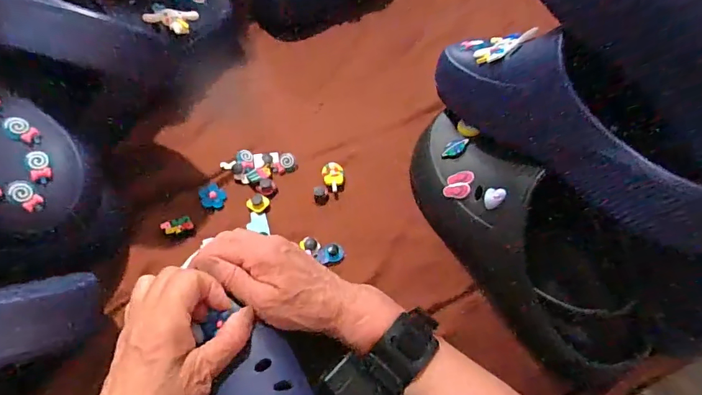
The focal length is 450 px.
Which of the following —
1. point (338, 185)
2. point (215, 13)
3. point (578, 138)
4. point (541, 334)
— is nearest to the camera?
point (578, 138)

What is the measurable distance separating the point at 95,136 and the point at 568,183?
0.400m

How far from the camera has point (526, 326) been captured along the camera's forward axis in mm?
375

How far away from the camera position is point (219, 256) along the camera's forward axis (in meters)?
0.338

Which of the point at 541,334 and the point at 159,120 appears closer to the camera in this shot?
the point at 541,334

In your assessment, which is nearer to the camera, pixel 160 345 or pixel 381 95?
pixel 160 345

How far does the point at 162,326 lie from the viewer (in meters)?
0.273

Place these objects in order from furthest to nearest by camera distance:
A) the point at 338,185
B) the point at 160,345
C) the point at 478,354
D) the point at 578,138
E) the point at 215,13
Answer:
the point at 215,13 → the point at 338,185 → the point at 478,354 → the point at 578,138 → the point at 160,345

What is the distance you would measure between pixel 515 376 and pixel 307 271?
8.20 inches

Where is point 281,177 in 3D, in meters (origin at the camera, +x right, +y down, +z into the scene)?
(-0.072, -0.020, 0.459)

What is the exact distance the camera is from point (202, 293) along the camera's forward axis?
304mm

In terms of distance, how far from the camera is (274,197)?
44.1cm

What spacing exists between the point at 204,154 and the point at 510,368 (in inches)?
14.34

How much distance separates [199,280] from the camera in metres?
0.301

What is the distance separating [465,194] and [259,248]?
18.7 centimetres

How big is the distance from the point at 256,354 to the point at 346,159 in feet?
0.790

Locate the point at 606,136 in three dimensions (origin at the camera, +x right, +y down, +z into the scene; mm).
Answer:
(169, -40, 294)

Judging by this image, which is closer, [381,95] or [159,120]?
[159,120]

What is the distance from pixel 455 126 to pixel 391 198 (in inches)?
3.78

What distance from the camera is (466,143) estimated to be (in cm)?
42.2

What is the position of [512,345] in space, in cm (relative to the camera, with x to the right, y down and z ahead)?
(14.0, 12.8, 38.6)

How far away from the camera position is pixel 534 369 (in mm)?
374

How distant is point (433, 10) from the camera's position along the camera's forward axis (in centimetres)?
65.4
